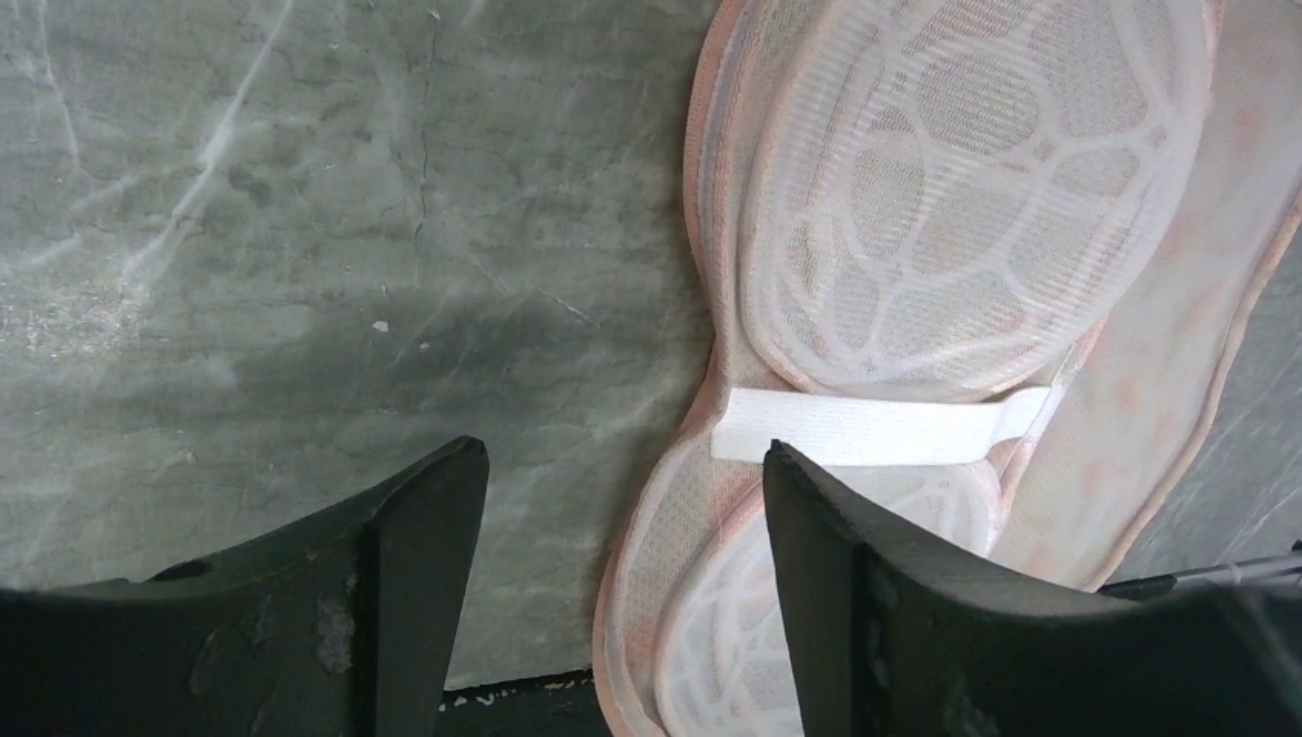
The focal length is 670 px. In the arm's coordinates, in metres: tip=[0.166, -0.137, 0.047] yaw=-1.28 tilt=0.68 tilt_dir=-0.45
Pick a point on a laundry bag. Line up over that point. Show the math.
Laundry bag: at (983, 200)
Spot straight below the gripper: (558, 385)
Gap right in the picture: about 0.135 m
Gap up in the picture: about 0.043 m
Picture right, in the arm's axes = (cos(yaw), sin(yaw)) = (cos(-1.28), sin(-1.28)) = (0.287, -0.958)
Picture up, in the arm's axes = (-sin(yaw), cos(yaw)) = (0.958, 0.287)
Move = gap right * picture right + gap up * picture up = 0.135 * (0.287, -0.958) + 0.043 * (0.958, 0.287) = (0.080, -0.117) m
Target = tip + move = (0.166, -0.137) + (0.080, -0.117) = (0.246, -0.254) m
Length of the move = sqrt(0.080^2 + (-0.117)^2) = 0.142 m
Already lined up (within 0.02 m)? 0.142 >= 0.02, so no
